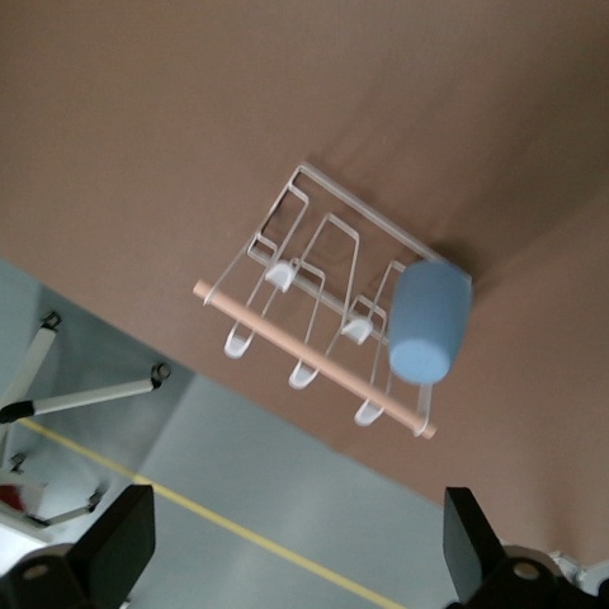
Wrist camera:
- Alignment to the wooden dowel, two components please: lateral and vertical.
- Move 2.0 in left and 1.0 in up to align with the wooden dowel.
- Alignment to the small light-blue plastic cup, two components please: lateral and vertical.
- Move 4.0 in right and 1.6 in up to align with the small light-blue plastic cup.
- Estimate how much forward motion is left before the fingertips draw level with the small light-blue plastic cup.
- 11.8 in.
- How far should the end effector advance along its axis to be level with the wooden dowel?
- Still 10.2 in.
